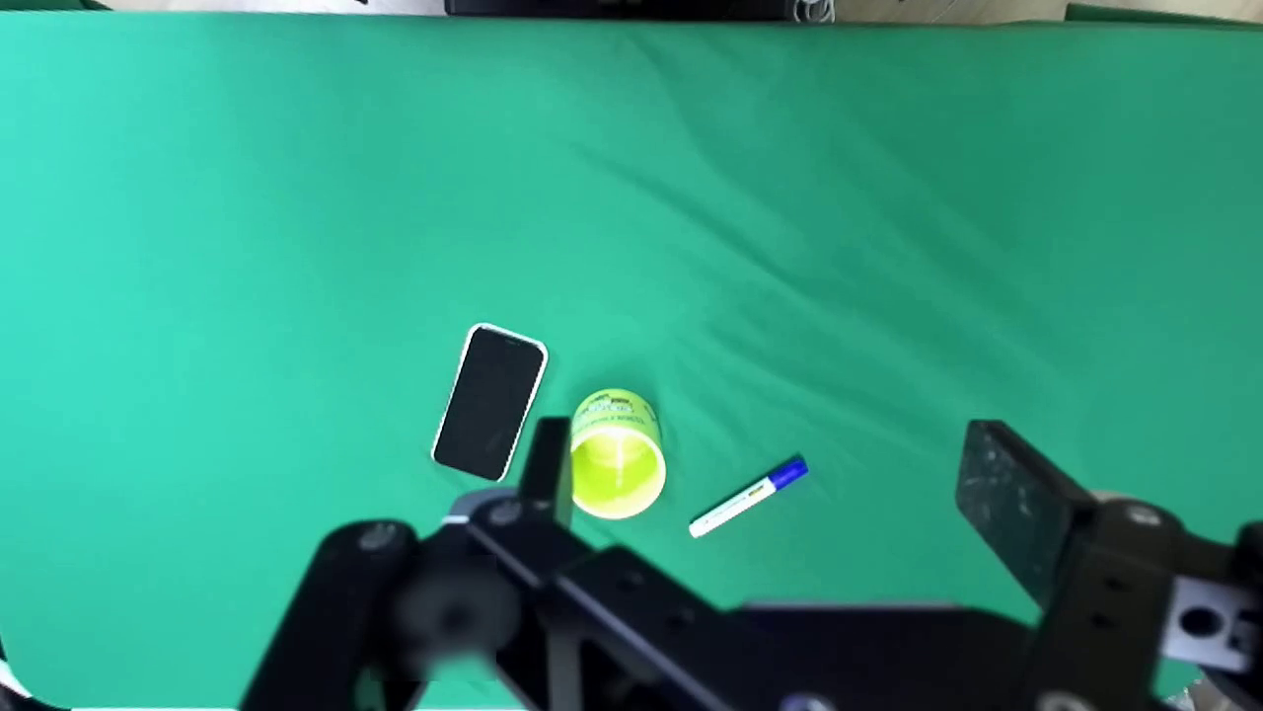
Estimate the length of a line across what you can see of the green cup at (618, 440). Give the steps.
Physical size ≈ 11.7 cm
Endpoints: (618, 389), (618, 518)
Size in pixels = 518 - 389 = 129 px
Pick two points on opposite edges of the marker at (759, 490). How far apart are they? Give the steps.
Physical size ≈ 13.5 cm
Endpoints: (691, 534), (804, 462)
Size in pixels = √((804 - 691)² + (534 - 462)²) = 134 px
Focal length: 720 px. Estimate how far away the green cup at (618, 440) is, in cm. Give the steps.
Distance = focal length × physical size / size in pixels = 720 × 11.7 / 129 = 65.3 cm
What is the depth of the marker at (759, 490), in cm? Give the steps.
Distance = focal length × physical size / size in pixels = 720 × 13.5 / 134 = 72.5 cm
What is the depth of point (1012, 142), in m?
0.630
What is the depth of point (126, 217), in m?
0.629
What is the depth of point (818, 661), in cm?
7.9
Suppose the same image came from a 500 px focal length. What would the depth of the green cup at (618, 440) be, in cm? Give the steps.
Distance = focal length × physical size / size in pixels = 500 × 11.7 / 129 = 45.3 cm
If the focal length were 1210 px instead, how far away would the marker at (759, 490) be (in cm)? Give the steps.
Distance = focal length × physical size / size in pixels = 1210 × 13.5 / 134 = 121.9 cm
